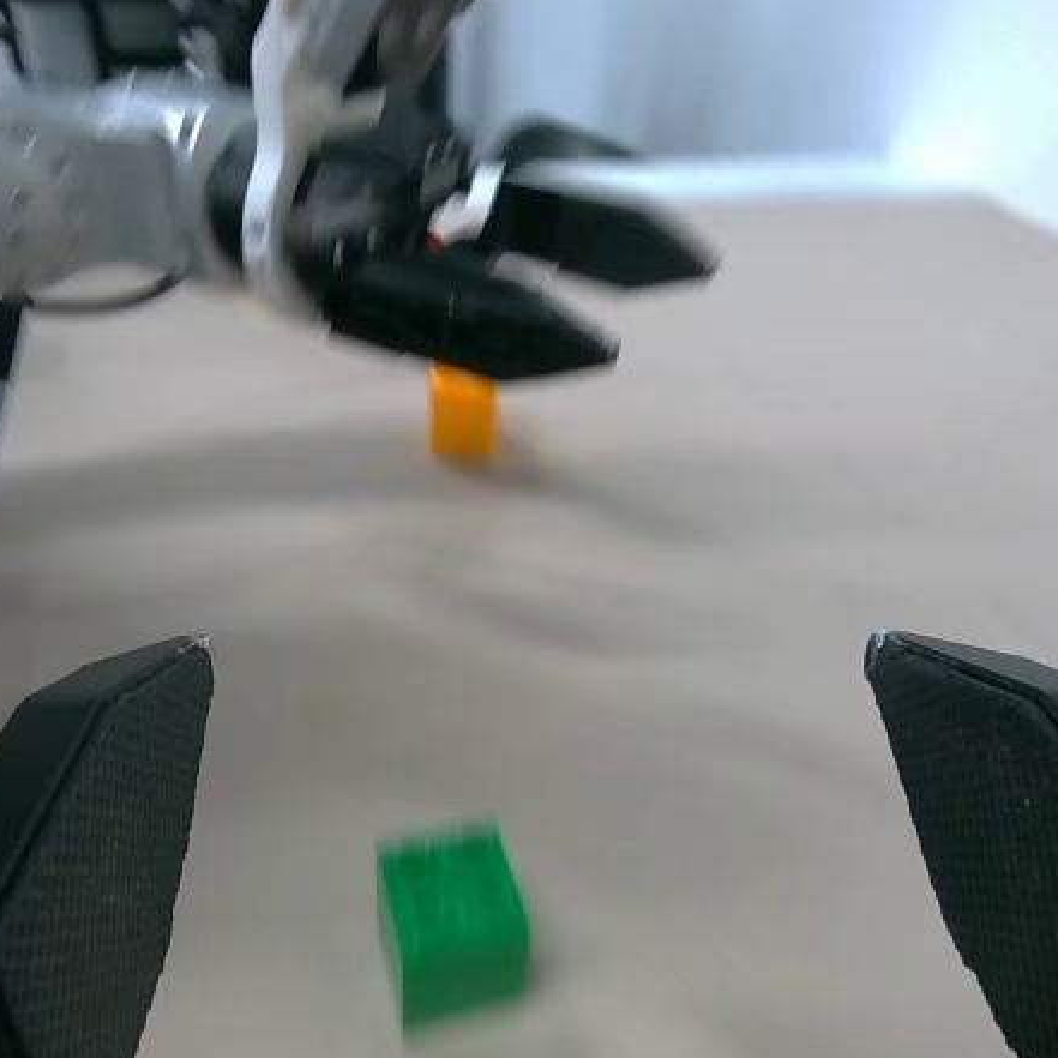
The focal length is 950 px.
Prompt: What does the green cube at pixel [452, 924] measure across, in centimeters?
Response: ~3.2 centimeters

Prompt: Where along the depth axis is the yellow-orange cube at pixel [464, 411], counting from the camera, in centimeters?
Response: ~41.2 centimeters

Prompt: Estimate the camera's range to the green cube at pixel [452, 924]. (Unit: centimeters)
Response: ~20.8 centimeters

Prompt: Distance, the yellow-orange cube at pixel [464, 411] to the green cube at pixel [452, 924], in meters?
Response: ~0.251 meters

